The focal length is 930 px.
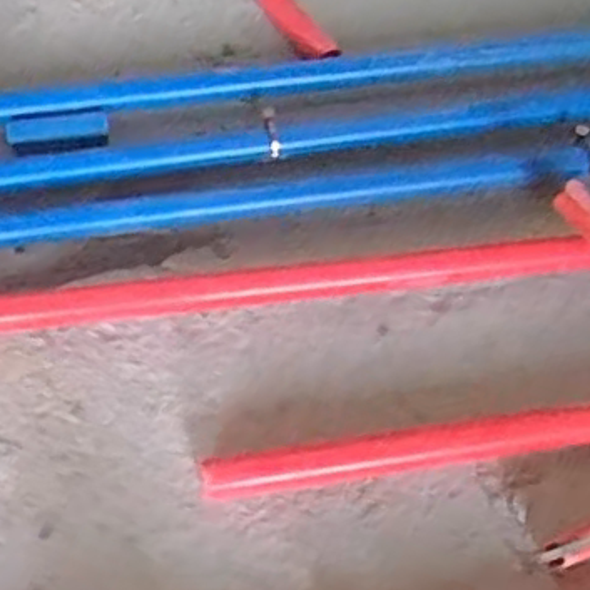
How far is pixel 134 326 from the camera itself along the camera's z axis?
50.8 centimetres

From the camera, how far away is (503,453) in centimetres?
46.3

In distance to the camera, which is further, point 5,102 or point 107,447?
point 5,102

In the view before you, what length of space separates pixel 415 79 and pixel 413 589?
32.4cm

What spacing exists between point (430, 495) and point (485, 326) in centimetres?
10.7

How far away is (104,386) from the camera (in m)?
0.49

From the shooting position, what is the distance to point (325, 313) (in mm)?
514

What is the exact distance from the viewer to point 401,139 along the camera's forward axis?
0.58m

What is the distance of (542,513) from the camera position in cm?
46.6

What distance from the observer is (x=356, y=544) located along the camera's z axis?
44.2 cm

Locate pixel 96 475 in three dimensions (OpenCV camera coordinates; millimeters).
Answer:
(-98, 89, 458)

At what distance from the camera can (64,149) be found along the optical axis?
1.834 ft

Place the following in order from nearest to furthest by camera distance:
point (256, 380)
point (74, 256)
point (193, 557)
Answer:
point (193, 557) < point (256, 380) < point (74, 256)

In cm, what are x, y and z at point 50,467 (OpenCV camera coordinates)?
(-12.2, 8.6, 46.0)

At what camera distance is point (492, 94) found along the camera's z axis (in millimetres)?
602

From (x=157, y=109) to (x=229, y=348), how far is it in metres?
0.17

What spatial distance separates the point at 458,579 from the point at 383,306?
0.15 m

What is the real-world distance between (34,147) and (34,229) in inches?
2.45

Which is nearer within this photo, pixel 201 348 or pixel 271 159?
pixel 201 348

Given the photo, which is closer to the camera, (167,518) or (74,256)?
(167,518)

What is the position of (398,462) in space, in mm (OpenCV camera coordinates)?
(49, 80, 452)

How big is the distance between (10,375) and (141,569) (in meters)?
0.13

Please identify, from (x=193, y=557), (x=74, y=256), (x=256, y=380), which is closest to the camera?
(x=193, y=557)
